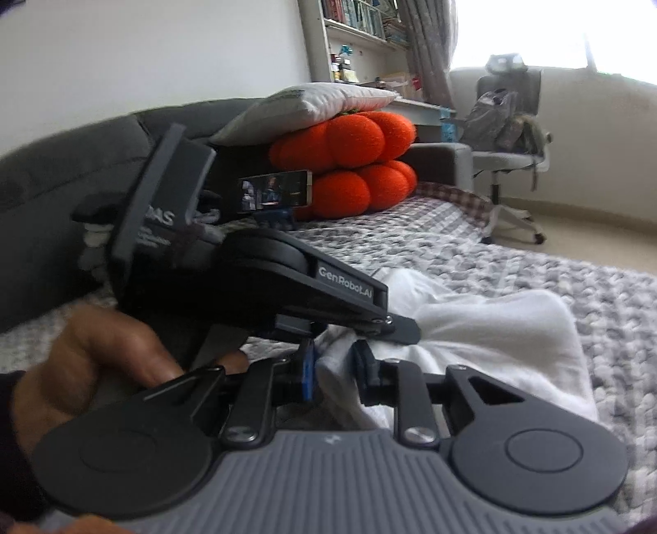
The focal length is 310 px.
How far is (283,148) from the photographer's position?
0.672m

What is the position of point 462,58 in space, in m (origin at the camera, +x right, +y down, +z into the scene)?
(0.970, -1.566, 1.677)

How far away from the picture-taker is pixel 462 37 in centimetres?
158.1

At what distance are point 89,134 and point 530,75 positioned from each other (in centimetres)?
195.5

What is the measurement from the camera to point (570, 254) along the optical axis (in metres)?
1.180

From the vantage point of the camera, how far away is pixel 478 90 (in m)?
1.477

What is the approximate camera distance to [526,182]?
1.756 metres

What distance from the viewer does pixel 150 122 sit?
0.703 m

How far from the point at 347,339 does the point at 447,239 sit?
29.1 cm

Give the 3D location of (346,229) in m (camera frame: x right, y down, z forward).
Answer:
(0.028, -0.077, 0.530)

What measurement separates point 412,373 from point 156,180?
0.120m

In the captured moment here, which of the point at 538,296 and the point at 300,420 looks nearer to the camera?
the point at 300,420

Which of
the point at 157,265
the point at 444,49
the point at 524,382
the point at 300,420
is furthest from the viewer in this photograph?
the point at 444,49

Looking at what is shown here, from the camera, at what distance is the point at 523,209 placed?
5.974ft

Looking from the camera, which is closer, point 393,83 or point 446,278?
point 446,278

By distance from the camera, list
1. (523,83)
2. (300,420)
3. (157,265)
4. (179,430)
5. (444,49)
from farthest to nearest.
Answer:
(444,49), (523,83), (300,420), (157,265), (179,430)

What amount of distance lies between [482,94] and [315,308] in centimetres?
193.3

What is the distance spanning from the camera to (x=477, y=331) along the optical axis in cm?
19.0

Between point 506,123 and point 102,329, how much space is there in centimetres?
168.5

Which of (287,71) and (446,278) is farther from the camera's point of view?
(287,71)

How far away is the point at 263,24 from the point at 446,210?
1213mm

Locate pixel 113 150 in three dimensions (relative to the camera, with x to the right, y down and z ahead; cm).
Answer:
(-54.6, -30.8, 58.5)

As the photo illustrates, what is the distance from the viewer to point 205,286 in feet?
0.395
